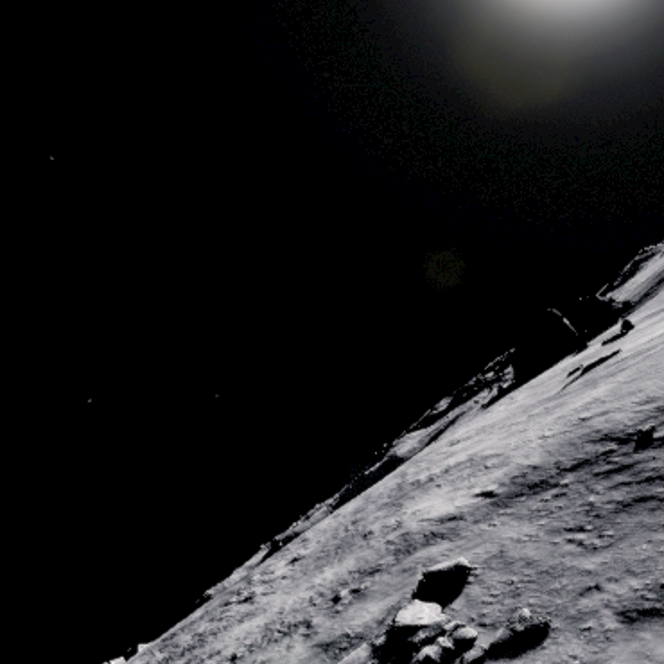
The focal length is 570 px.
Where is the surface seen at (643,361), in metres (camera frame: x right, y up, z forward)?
(13.58, -1.34, 23.24)

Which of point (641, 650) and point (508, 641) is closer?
point (641, 650)

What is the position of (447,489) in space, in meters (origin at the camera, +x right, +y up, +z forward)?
(4.74, -6.38, 22.27)

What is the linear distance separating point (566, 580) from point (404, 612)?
11.0 feet

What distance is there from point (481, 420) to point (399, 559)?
29.0 m

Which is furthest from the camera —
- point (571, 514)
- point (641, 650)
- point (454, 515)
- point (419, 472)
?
point (419, 472)

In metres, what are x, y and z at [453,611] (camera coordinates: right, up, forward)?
(2.58, -5.88, 11.46)

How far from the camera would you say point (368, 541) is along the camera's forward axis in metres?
22.1

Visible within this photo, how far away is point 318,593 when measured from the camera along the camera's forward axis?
18961 millimetres

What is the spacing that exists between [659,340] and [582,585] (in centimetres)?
2265

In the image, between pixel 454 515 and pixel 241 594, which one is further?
pixel 241 594

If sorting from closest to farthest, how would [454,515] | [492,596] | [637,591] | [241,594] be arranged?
[637,591]
[492,596]
[454,515]
[241,594]

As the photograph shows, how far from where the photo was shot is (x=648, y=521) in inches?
425

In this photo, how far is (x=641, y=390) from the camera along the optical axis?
62.3 ft

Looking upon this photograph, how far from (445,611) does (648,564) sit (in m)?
4.29

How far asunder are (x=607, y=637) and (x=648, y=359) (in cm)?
1759

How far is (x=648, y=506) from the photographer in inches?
445

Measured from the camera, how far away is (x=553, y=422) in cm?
2213

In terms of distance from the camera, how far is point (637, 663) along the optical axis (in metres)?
7.41

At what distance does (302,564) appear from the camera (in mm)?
26354

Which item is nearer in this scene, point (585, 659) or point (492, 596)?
point (585, 659)

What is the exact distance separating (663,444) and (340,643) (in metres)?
9.57

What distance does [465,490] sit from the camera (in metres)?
20.2
